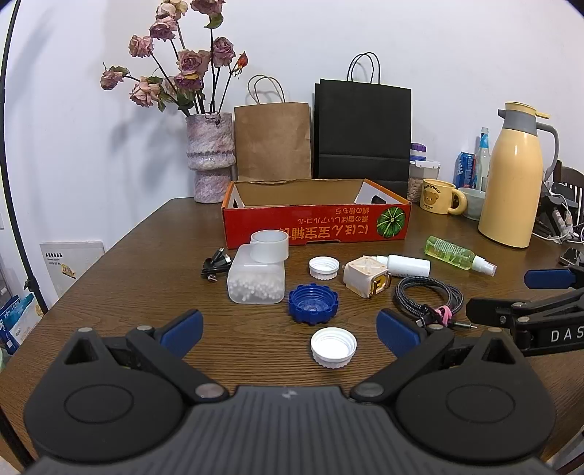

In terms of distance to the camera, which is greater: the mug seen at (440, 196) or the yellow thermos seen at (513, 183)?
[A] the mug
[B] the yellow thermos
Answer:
[A]
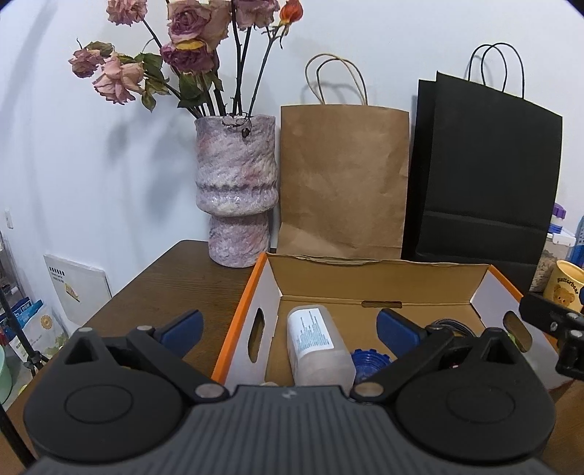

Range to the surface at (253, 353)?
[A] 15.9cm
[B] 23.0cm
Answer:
[B]
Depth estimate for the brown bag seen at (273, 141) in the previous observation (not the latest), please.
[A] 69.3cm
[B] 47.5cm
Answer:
[A]
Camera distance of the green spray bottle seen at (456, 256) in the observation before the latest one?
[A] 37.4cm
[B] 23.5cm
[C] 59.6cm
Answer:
[A]
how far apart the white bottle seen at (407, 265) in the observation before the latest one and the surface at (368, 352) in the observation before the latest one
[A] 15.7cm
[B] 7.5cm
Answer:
[A]
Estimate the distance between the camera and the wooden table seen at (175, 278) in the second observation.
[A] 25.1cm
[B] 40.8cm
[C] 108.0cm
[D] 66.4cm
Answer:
[B]
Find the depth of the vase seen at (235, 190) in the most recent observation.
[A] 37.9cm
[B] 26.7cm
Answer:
[A]
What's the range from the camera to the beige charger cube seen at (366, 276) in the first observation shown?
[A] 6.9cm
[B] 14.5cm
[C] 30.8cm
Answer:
[C]
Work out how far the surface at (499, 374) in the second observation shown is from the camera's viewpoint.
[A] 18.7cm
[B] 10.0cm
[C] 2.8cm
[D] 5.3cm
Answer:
[D]
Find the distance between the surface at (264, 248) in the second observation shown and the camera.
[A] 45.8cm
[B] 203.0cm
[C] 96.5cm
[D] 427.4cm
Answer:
[A]
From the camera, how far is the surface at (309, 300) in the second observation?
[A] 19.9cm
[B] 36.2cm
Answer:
[B]
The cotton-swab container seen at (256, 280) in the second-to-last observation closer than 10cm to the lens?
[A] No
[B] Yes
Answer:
[A]
